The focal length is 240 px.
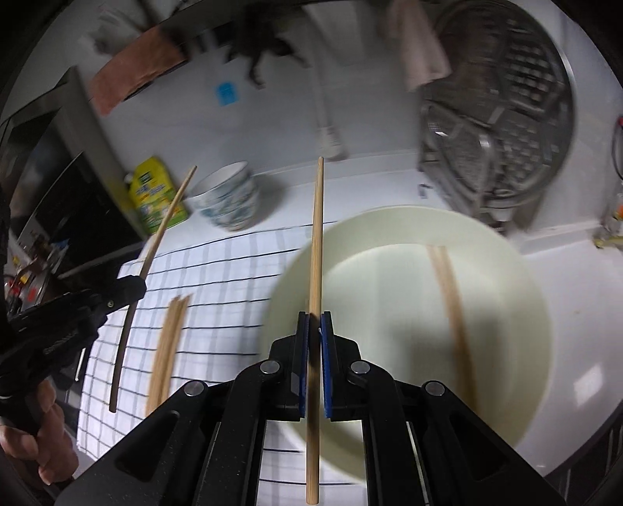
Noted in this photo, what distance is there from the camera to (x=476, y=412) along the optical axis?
158mm

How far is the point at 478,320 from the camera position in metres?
0.217

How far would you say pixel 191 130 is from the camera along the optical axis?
385mm

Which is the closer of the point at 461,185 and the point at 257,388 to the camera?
the point at 257,388

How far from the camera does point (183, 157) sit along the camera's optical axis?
42.8 centimetres

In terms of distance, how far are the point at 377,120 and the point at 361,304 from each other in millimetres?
353

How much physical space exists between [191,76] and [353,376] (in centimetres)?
50.3

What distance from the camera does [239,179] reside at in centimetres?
36.0

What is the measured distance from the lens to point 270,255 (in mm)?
368

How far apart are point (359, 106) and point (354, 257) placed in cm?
29.3

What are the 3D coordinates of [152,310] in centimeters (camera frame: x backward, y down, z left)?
(-35.5, 8.0, 28.7)

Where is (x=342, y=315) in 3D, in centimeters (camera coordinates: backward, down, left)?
(-26.1, 5.6, -3.3)

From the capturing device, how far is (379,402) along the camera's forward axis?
6.2 centimetres

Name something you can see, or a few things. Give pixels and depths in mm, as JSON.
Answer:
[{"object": "cream plate", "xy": [389, 350], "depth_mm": 225}]

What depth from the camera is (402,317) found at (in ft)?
0.801

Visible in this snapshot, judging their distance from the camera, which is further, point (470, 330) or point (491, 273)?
point (491, 273)

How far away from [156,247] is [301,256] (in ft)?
0.489

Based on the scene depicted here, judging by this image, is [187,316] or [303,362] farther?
[187,316]
